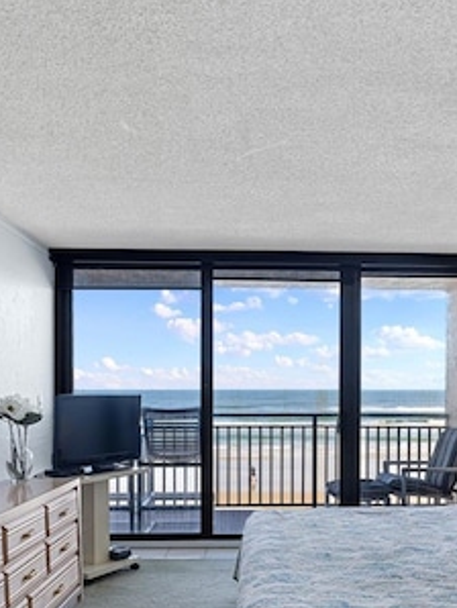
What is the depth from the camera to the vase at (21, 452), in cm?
382.8
